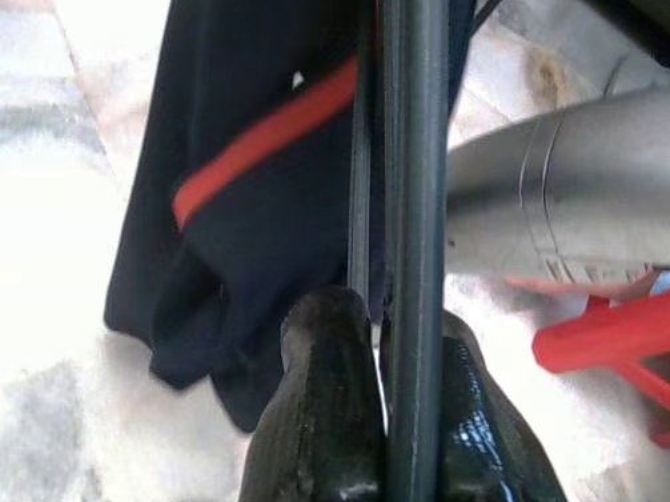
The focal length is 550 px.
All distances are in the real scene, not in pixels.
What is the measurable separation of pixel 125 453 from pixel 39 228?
0.314 m

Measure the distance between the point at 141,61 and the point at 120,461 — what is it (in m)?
0.583

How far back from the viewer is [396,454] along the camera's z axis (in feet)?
0.189

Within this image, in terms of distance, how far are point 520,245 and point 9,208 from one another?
66.1 cm

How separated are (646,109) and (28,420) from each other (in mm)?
683

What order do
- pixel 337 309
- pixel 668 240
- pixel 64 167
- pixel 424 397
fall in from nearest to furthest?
pixel 424 397, pixel 337 309, pixel 668 240, pixel 64 167

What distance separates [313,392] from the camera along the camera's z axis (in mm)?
66

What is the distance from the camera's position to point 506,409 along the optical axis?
0.220ft

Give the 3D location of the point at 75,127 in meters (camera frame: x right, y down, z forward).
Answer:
(-0.373, -0.178, 0.770)

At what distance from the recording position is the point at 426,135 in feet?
0.201

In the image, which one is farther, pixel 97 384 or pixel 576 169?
pixel 97 384

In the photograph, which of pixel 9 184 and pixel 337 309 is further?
pixel 9 184

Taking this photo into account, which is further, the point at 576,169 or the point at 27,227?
the point at 27,227

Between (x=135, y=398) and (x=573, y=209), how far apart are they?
578 millimetres

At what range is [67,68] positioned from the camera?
794mm

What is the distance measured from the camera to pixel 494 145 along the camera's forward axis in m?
0.330

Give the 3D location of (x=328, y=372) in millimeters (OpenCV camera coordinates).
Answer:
(-1, 15, 68)

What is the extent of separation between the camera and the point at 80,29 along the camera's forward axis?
0.822 m

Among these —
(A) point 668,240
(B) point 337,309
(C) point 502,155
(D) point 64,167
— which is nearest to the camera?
(B) point 337,309

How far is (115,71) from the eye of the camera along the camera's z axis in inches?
32.20

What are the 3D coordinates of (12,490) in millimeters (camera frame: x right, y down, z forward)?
(-366, 272, 597)

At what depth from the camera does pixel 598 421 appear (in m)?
1.233

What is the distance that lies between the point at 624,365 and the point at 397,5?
4.183 ft
